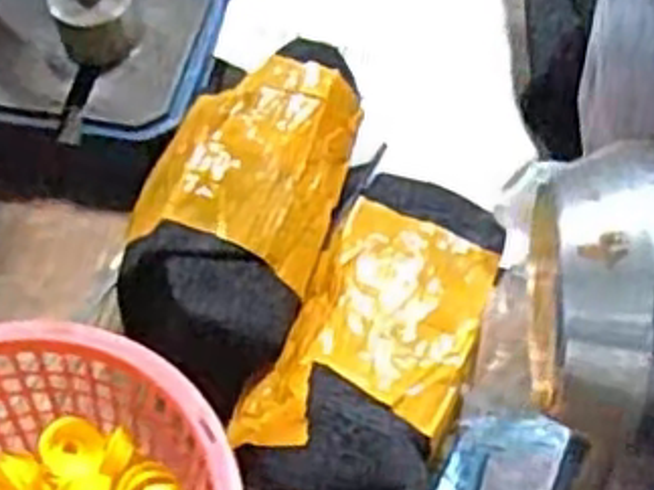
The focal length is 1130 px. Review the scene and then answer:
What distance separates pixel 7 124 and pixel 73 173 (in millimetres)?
47

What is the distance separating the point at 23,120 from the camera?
59.4 centimetres

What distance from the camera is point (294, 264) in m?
0.495

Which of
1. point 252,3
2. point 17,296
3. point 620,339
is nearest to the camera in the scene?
point 620,339

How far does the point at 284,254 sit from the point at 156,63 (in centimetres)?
15.9

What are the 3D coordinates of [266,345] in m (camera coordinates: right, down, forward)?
(-0.026, 0.044, 0.491)

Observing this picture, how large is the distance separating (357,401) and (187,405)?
68 mm

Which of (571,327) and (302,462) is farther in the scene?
(302,462)

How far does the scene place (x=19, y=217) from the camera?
1.937ft

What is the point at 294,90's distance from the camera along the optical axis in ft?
1.681

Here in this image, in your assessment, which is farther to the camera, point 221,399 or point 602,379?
point 221,399

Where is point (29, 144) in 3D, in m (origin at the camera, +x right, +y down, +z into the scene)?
(-0.156, -0.052, 0.594)

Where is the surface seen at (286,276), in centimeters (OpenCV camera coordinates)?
(-1.8, 1.4, 49.1)

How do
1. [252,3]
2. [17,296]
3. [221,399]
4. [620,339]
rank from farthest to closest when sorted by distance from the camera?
[252,3] > [17,296] > [221,399] > [620,339]

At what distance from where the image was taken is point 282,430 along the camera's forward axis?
452 millimetres

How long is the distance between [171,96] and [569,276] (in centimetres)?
44.9

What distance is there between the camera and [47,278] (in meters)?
0.581

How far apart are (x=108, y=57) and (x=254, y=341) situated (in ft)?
0.630

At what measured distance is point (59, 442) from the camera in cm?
46.0

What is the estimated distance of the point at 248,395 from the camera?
0.484 meters

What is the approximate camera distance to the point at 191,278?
0.475 metres

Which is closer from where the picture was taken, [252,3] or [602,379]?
[602,379]

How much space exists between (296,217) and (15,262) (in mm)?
170
